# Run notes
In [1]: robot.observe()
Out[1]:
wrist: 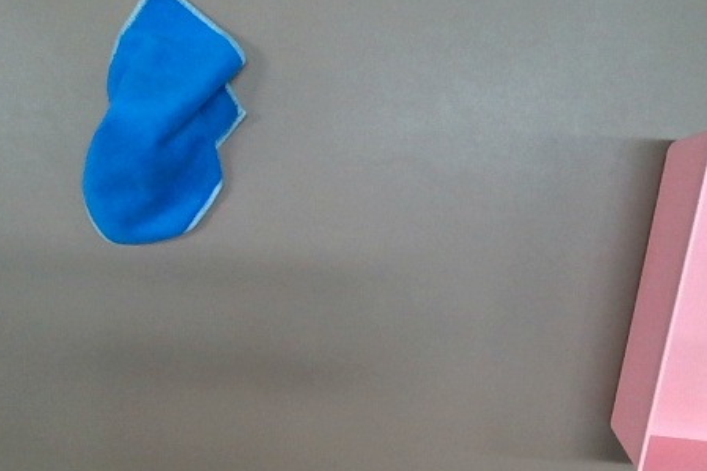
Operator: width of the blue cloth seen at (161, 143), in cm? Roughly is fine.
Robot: 11 centimeters
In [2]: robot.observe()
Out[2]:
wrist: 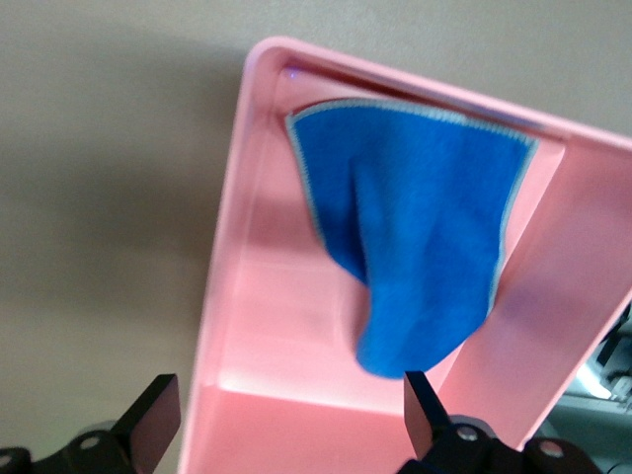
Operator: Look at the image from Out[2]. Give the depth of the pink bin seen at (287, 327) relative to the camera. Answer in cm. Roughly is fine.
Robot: 35 centimeters
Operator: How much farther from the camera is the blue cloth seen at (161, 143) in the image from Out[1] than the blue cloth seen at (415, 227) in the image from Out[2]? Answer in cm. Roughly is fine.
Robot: 29 centimeters
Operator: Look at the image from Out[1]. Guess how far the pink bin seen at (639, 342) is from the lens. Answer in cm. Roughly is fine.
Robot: 59 centimeters
